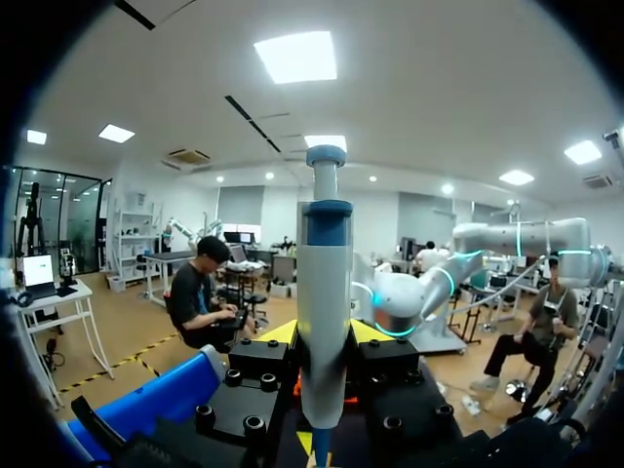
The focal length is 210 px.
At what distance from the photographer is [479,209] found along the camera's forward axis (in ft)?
15.635

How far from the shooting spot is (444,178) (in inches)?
138.44

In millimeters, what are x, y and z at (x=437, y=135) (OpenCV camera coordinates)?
(1523, -1442, 2148)

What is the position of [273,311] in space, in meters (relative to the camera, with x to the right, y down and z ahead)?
(-0.747, 1.044, 3.032)

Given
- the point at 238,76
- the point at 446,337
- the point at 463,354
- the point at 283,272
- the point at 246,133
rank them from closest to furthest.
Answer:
the point at 238,76
the point at 463,354
the point at 446,337
the point at 246,133
the point at 283,272

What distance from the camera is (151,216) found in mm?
3523

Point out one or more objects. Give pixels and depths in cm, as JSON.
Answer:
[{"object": "blue-and-white pipette", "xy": [324, 293], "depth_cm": 8.8}]

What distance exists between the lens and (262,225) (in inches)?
215.65

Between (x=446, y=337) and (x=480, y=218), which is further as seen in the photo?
(x=480, y=218)

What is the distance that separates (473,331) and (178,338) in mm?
3455

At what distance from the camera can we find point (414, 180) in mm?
4016

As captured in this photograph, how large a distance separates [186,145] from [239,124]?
125.6 centimetres

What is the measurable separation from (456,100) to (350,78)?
108.7 cm

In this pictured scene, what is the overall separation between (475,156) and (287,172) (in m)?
3.645

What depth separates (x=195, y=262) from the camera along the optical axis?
1223 mm

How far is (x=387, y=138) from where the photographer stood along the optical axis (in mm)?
2578

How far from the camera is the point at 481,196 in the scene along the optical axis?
4.128 m
